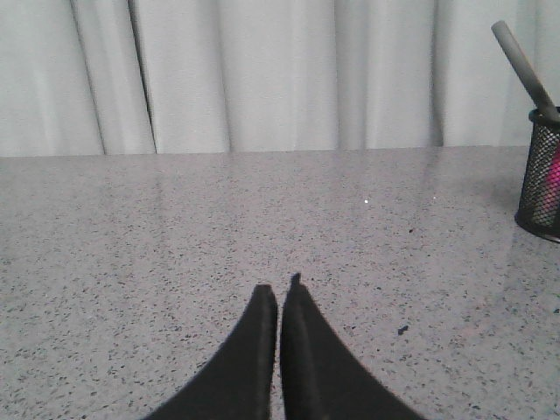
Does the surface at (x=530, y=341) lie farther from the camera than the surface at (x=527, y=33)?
No
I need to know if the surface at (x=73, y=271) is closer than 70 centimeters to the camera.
Yes
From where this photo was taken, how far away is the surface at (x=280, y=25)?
58.4 centimeters
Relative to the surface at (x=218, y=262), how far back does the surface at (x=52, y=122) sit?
26.6 centimeters
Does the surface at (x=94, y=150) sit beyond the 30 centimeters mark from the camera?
Yes
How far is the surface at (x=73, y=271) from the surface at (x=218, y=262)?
10.7 centimeters
